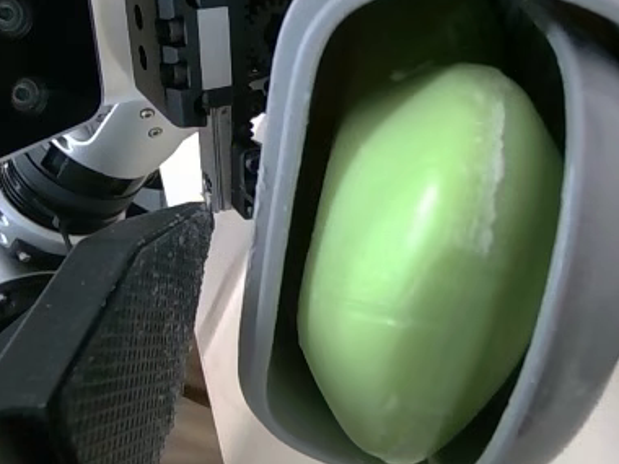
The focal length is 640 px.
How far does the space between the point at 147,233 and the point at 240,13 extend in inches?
3.01

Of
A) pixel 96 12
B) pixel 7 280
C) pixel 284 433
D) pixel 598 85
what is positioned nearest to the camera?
pixel 598 85

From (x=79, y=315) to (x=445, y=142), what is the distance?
4.0 cm

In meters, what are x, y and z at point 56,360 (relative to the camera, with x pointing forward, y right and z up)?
(0.061, -0.023, -0.011)

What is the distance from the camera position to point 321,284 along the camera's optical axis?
7.0cm

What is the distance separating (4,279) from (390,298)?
275 mm

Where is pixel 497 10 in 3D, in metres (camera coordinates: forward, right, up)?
(0.072, 0.022, 0.026)

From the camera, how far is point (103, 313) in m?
0.07

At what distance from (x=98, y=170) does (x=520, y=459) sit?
23.5 centimetres

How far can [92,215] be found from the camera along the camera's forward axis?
28.6cm

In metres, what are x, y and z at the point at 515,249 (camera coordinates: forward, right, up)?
(0.060, 0.020, -0.002)

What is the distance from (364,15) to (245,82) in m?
0.07

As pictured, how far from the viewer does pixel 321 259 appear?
7.1 centimetres

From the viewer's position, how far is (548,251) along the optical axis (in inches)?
2.44

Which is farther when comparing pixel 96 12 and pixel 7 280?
pixel 7 280

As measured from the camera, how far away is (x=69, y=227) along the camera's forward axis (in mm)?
289

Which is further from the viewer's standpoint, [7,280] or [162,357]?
[7,280]

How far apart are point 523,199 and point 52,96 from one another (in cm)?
11.6

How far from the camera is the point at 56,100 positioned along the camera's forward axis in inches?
5.62

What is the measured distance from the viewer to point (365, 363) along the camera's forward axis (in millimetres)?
66

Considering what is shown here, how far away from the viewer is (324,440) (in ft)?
0.28

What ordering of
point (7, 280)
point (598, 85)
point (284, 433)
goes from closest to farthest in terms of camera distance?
point (598, 85) < point (284, 433) < point (7, 280)

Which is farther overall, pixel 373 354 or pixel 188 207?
pixel 188 207
